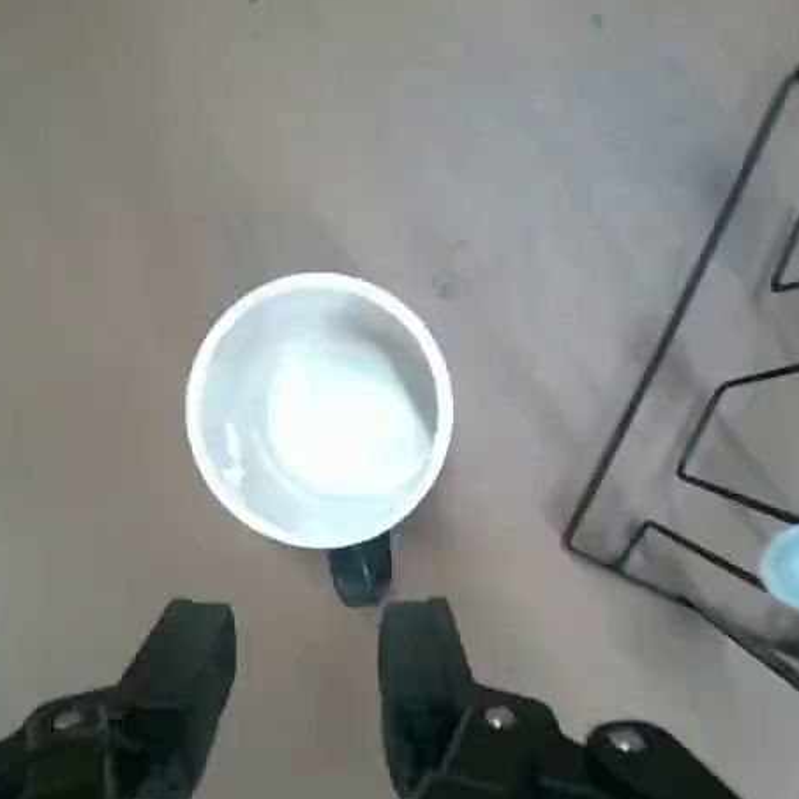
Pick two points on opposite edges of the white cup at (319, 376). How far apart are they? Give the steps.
True size ≈ 9.4 cm
Edge pixels: (319, 274), (319, 549)
Size in the image = 549 - 274 = 275 px
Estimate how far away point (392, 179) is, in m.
0.318
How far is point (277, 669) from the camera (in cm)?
33.2
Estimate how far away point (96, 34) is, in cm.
34.0
